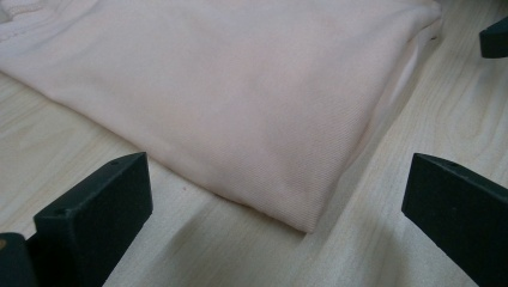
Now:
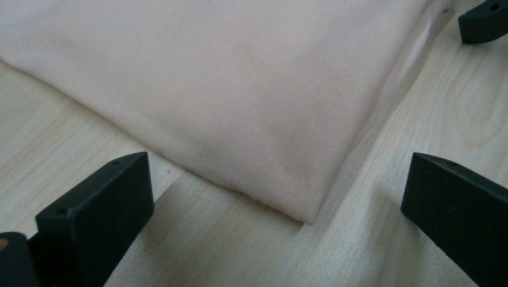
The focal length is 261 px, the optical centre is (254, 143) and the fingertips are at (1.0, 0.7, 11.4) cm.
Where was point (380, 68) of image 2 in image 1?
[372, 92]
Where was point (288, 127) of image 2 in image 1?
[289, 147]
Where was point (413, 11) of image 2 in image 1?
[399, 42]
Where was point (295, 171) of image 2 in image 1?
[295, 186]
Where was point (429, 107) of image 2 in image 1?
[421, 126]
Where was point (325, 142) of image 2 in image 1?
[322, 160]
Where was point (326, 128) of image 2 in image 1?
[323, 147]
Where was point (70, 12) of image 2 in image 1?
[101, 52]
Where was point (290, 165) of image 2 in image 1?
[291, 181]
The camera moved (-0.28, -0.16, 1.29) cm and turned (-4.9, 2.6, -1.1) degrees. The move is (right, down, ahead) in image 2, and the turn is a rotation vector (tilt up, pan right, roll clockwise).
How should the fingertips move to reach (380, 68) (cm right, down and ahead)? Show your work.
In image 1: (372, 92)
Lens distortion: small
Corrected for the turn = (372, 92) rotated by (4.9, -2.6, 1.1) degrees = (361, 72)
Shift in x = 361 - 380 = -19 px
Pixels from centre = 361 - 254 = 107 px
Depth = (focal length · move right - pixels from centre · move ahead) / shift = (261 · (-0.28) - 107 · 1.29) / (-19) = (-73.08 - 138.03) / (-19) = -211.11 / (-19) = 11.1 cm
Right of the camera = (x - centre x) · depth / focal length = (380 - 254) · 11.1 / 261 = 5.4 cm
Down from the camera = (y - centre y) · depth / focal length = (68 - 143) · 11.1 / 261 = -3.2 cm
From the fingertips = (right, down, depth) - fingertips = (5.4, -3.2, 11.1) - (1.0, 0.7, 11.4) = (4.4, -3.9, -0.3) cm
Would closing now pinch that exact spot? no
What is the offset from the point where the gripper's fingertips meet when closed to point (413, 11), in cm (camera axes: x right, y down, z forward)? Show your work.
In image 1: (399, 42)
Lens distortion: small
Corrected for the turn = (399, 42) rotated by (4.9, -2.6, 1.1) degrees = (391, 21)
Shift in x = 391 - 413 = -22 px
Pixels from centre = 391 - 254 = 137 px
Depth = (focal length · move right - pixels from centre · move ahead) / shift = (261 · (-0.28) - 137 · 1.29) / (-22) = (-73.08 - 176.73) / (-22) = -249.81 / (-22) = 11.4 cm
Right of the camera ≈ 7.1 cm
Down from the camera ≈ -5.9 cm
From the fingertips = (right, down, depth) - fingertips = (7.1, -5.9, 11.4) - (1.0, 0.7, 11.4) = (6.1, -6.6, 0.0) cm
Would closing now pinch that exact spot? no
